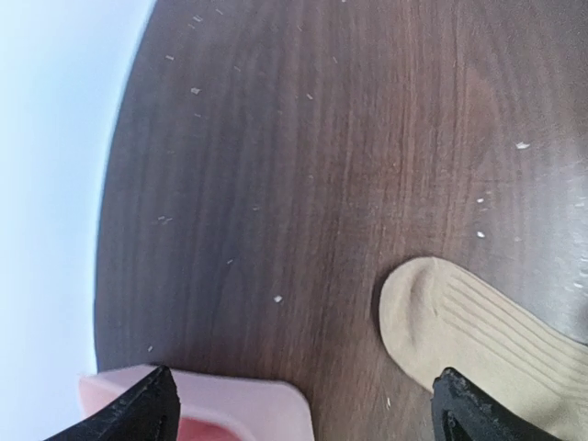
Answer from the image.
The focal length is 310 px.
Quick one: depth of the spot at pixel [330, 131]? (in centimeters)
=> 22.2
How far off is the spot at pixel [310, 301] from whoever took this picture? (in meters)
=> 0.222
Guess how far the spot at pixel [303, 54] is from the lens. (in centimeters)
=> 23.7
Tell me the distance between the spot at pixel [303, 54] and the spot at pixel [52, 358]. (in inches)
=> 19.1
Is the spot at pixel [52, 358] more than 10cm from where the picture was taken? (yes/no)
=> yes
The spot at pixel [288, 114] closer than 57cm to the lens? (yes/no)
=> yes
